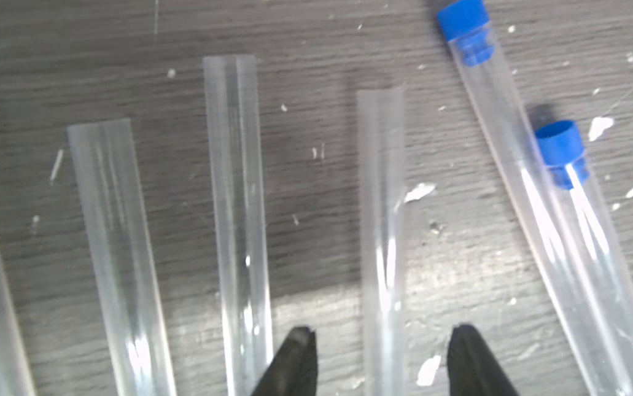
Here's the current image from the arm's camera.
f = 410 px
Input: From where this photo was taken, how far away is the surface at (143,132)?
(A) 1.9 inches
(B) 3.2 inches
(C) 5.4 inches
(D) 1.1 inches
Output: (C) 5.4 inches
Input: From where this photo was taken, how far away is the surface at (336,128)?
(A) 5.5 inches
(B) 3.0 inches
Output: (A) 5.5 inches
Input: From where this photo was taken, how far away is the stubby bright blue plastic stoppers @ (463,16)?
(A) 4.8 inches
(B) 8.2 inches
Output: (A) 4.8 inches
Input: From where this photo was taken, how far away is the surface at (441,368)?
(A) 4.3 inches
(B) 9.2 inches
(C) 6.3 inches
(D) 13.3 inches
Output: (C) 6.3 inches
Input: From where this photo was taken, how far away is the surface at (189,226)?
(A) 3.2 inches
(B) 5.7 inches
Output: (B) 5.7 inches
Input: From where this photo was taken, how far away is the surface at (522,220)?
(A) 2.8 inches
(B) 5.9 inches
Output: (B) 5.9 inches
